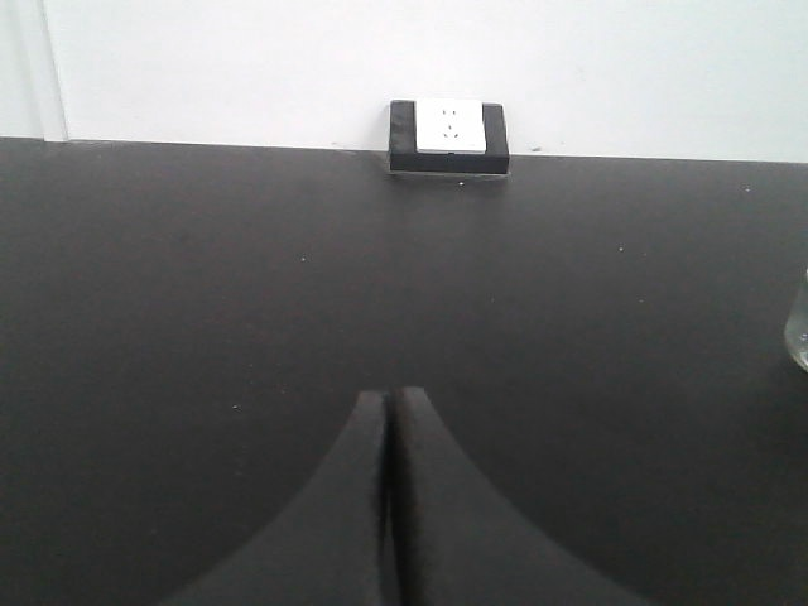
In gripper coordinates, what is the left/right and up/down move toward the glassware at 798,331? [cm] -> 29.1 to the right and 12.6 down
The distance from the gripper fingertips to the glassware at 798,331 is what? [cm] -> 42.7
